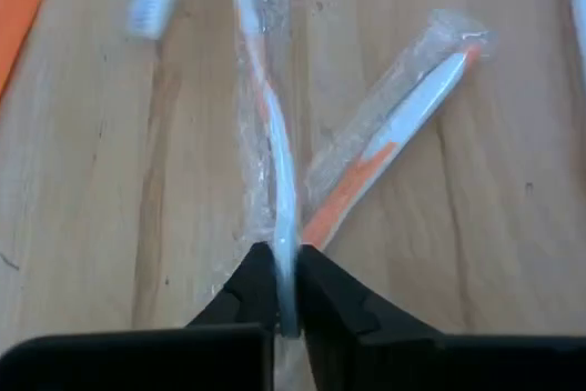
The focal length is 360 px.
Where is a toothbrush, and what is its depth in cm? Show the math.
Position in the image: (428, 94)
Endpoints: (377, 132), (400, 150)
Apparent size = √((400 - 377)² + (150 - 132)²) = 29 px
True size ≈ 1.1 cm
Distance = focal length × true size / apparent size = 360 × 1.1 / 29 = 13.7 cm
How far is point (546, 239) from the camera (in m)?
0.122
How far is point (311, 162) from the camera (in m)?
0.138
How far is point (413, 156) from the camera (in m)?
0.135
